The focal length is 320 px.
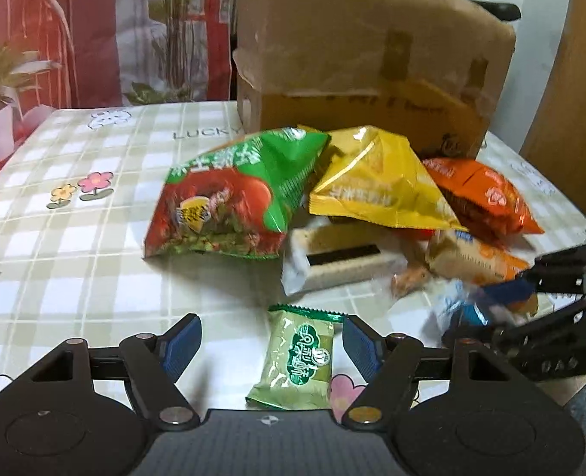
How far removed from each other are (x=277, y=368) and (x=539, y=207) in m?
0.45

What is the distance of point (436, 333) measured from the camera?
21.5cm

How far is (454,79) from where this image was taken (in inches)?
10.95

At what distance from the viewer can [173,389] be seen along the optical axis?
6.7 centimetres

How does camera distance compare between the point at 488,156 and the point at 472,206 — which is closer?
the point at 472,206

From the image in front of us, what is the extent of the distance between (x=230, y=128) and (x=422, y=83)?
0.808ft

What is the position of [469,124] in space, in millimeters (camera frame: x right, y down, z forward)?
(211, -134, 323)

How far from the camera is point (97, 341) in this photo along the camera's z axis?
0.18 metres

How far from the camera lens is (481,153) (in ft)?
1.55

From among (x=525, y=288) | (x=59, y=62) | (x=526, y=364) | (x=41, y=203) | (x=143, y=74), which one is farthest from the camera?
(x=143, y=74)

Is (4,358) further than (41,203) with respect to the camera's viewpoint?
No

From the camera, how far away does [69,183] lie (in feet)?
0.94

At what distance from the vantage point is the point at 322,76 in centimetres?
25.7

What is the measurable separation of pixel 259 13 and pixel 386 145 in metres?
0.16

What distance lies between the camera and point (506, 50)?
0.838 ft

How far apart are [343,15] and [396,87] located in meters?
0.09

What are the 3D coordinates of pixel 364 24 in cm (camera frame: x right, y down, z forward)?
(6.4, -18.2, 22.6)

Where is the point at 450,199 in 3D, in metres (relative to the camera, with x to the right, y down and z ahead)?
(0.155, -0.038, 0.289)

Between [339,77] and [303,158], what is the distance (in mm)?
99

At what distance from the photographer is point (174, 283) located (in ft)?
0.72

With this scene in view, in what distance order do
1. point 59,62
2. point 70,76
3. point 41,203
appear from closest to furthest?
point 41,203 < point 59,62 < point 70,76

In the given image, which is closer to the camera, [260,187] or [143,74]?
[260,187]

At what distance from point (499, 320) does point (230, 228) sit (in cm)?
18.3
